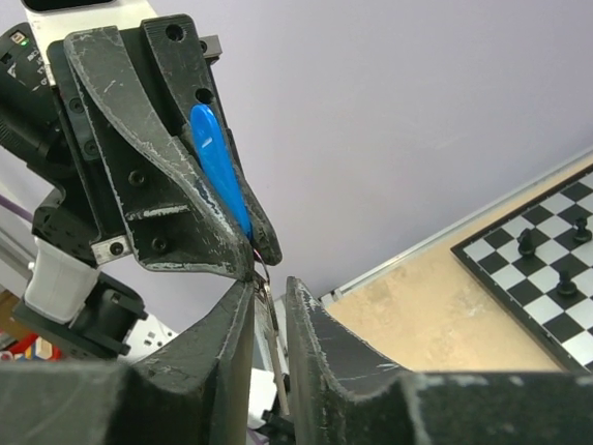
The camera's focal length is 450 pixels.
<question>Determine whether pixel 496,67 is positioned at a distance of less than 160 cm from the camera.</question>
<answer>yes</answer>
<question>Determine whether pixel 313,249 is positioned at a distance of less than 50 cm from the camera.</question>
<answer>no</answer>
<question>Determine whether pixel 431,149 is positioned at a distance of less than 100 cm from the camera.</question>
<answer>yes</answer>
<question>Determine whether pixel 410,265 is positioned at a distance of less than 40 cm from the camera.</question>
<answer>no</answer>
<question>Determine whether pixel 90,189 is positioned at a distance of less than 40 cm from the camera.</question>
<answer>yes</answer>
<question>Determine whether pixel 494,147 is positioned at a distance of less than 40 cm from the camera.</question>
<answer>no</answer>
